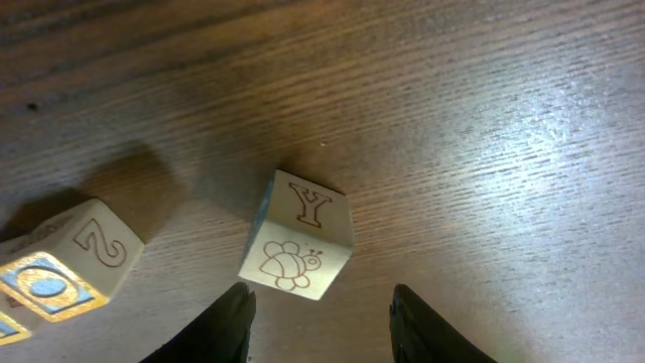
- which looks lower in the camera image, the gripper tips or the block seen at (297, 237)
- The gripper tips
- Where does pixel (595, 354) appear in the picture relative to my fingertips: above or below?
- Below
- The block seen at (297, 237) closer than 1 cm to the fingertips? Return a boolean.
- False
